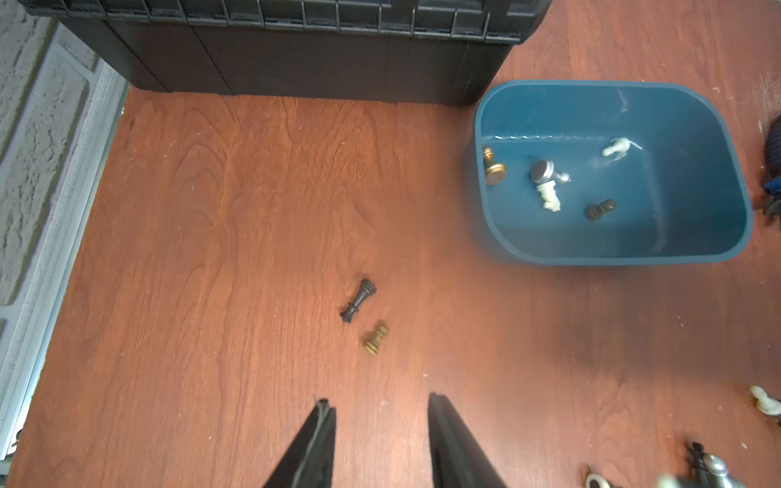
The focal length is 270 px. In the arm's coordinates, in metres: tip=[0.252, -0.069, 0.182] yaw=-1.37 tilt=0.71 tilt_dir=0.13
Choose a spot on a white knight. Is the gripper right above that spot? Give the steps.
White knight: pixel (548, 199)
Where the gripper would land: (375, 348)
Offset right in the picture: about 0.188 m
Offset up in the picture: about 0.142 m
Picture right, in the arm's axes = (cos(yaw), sin(yaw)) = (cos(-1.37), sin(-1.37)) = (0.199, -0.980)
Picture up, in the arm's axes = (-sin(yaw), cos(yaw)) = (0.980, 0.199)
Move = offset right * picture right + offset up * picture up = 0.188 * (0.199, -0.980) + 0.142 * (0.980, 0.199) = (0.177, -0.156) m
Goal = tip + move = (0.252, -0.069) + (0.177, -0.156) = (0.429, -0.225) m
Length of the move = sqrt(0.177^2 + (-0.156)^2) = 0.236 m
Lined up (within 0.02 m)? 0.236 >= 0.02, so no
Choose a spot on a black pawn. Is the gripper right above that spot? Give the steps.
Black pawn: pixel (601, 210)
Where the gripper would land: (375, 348)
Offset right in the picture: about 0.240 m
Offset up in the picture: about 0.130 m
Picture right, in the arm's axes = (cos(yaw), sin(yaw)) = (cos(-1.37), sin(-1.37)) = (0.199, -0.980)
Picture up, in the arm's axes = (-sin(yaw), cos(yaw)) = (0.980, 0.199)
Move = offset right * picture right + offset up * picture up = 0.240 * (0.199, -0.980) + 0.130 * (0.980, 0.199) = (0.175, -0.209) m
Goal = tip + move = (0.252, -0.069) + (0.175, -0.209) = (0.427, -0.278) m
Length of the move = sqrt(0.175^2 + (-0.209)^2) = 0.273 m
Lined up (within 0.02 m)? 0.273 >= 0.02, so no
